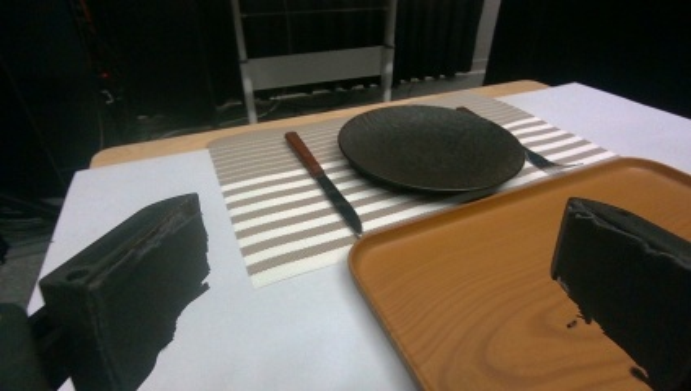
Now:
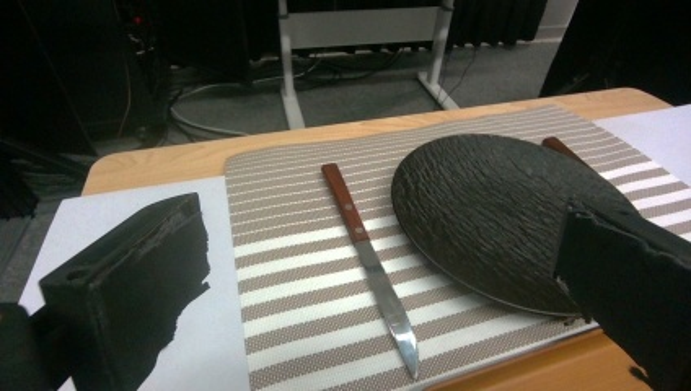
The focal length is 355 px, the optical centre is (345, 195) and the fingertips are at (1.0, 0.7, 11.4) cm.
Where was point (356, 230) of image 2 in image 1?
[313, 166]
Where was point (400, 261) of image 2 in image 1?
[348, 183]
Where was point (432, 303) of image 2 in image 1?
[374, 202]
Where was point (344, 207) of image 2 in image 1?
[304, 155]
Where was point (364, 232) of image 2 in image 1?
[319, 167]
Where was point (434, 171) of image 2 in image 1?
[370, 129]
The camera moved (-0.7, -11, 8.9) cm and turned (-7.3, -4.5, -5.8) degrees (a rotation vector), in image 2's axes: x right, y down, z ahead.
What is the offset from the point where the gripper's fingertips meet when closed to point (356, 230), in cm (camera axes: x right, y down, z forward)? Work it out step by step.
Match in image 1: (313, 166)
Lens distortion: small
Corrected for the turn = (313, 166) rotated by (7.3, 4.5, 5.8) degrees = (346, 118)
Parallax in y = 118 - 230 = -112 px
Pixels from centre = 118 - 195 = -77 px
Depth = (focal length * move down - pixels from centre * move ahead) / parallax = (355 * (-11) - (-77) * 8.9) / (-112) = (-3905 - (-685.3)) / (-112) = -3219.7 / (-112) = 28.7 cm
Right of the camera = (x - centre x) * depth / focal length = (356 - 345) * 28.7 / 355 = 0.9 cm
Down from the camera = (y - centre y) * depth / focal length = (230 - 195) * 28.7 / 355 = 2.8 cm
Offset = (right, down, depth) - fingertips = (0.9, 2.8, 28.7) - (1.0, 0.7, 11.4) = (-0.1, 2.1, 17.3) cm
Between the fingers? no
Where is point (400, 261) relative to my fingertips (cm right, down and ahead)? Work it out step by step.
Match in image 1: (348, 183)
Lens distortion: small
Corrected for the turn = (348, 183) rotated by (7.3, 4.5, 5.8) degrees = (380, 139)
Parallax in y = 139 - 261 = -122 px
Pixels from centre = 139 - 195 = -56 px
Depth = (focal length * move down - pixels from centre * move ahead) / parallax = (355 * (-11) - (-56) * 8.9) / (-122) = (-3905 - (-498.4)) / (-122) = -3406.6 / (-122) = 27.9 cm
Right of the camera = (x - centre x) * depth / focal length = (400 - 345) * 27.9 / 355 = 4.3 cm
Down from the camera = (y - centre y) * depth / focal length = (261 - 195) * 27.9 / 355 = 5.2 cm
Offset = (right, down, depth) - fingertips = (4.3, 5.2, 27.9) - (1.0, 0.7, 11.4) = (3.3, 4.5, 16.5) cm
Between the fingers? no
